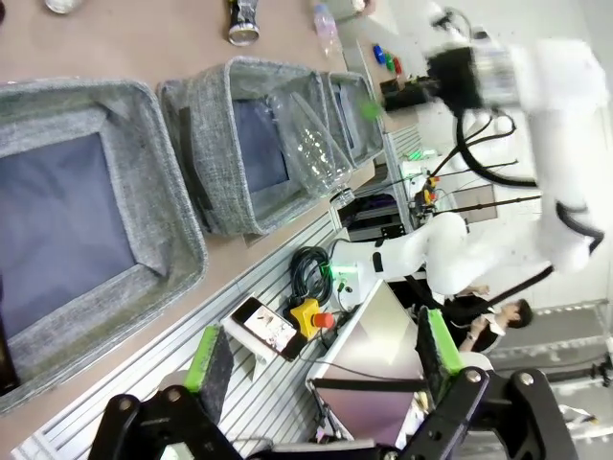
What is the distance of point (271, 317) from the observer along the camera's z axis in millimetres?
685

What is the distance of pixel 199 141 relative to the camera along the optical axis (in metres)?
0.384

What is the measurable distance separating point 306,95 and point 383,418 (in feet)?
2.847

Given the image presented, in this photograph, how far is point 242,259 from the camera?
0.520m

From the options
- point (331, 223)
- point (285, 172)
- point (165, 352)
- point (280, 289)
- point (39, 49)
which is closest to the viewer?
point (39, 49)

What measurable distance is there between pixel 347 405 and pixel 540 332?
3.218 m

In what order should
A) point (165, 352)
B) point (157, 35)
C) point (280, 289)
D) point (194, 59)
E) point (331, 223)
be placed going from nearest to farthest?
point (157, 35) < point (194, 59) < point (165, 352) < point (280, 289) < point (331, 223)

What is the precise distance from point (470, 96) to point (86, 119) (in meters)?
0.456

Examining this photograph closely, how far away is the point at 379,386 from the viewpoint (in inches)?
24.24

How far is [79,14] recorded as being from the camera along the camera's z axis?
29.3 cm

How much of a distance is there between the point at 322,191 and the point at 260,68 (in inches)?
9.20

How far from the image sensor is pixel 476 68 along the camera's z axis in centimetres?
36.5

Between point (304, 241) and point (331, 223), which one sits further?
point (331, 223)

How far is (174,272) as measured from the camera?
37.3cm

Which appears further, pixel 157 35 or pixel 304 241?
pixel 304 241

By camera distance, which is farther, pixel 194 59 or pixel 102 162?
pixel 194 59

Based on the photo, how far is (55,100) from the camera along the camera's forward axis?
0.244 metres

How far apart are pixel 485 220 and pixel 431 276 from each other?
249.7 centimetres

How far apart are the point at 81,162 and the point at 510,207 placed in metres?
3.385

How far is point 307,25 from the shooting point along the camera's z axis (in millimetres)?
827

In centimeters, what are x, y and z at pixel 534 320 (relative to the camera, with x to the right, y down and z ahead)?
(247.5, 93.2, 315.6)

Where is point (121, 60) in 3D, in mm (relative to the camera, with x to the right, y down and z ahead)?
(-236, -219, 354)

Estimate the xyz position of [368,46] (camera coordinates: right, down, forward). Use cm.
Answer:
(34.5, -108.7, 178.0)
